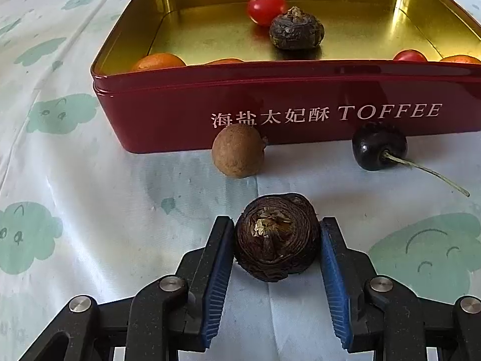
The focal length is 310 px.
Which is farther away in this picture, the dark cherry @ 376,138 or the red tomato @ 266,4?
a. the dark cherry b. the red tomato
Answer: b
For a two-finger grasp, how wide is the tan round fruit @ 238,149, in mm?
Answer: 24 mm
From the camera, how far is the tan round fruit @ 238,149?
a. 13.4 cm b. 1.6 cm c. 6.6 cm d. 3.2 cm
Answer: a
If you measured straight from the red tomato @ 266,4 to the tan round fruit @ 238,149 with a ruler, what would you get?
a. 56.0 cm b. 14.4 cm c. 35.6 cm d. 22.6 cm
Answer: b
